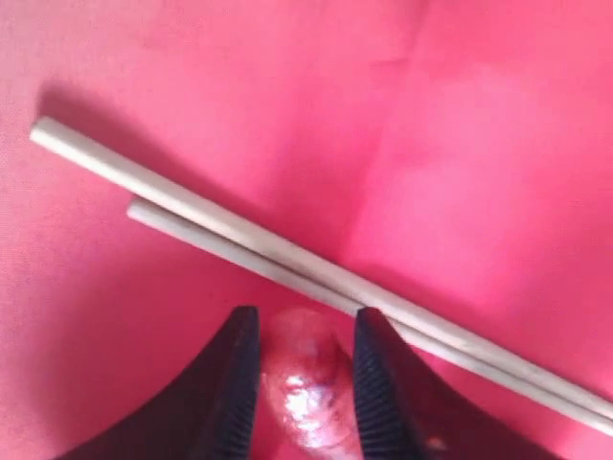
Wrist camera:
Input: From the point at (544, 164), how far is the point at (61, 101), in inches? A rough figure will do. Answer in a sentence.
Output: Taking depth into account, the point at (544, 164) and the point at (61, 101) are 5 inches apart.
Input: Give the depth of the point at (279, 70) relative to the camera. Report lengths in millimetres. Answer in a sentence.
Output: Looking through the camera, the point at (279, 70) is about 121 millimetres away.
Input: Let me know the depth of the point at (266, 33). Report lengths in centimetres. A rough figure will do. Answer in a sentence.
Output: Looking through the camera, the point at (266, 33) is about 12 centimetres away.
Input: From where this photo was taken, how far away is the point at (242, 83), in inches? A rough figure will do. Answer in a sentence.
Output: The camera sees the point at (242, 83) at a depth of 5 inches.
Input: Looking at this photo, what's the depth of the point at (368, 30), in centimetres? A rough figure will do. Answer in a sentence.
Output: Seen from the camera, the point at (368, 30) lies at a depth of 12 centimetres.
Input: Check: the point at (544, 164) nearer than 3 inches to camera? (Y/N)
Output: N
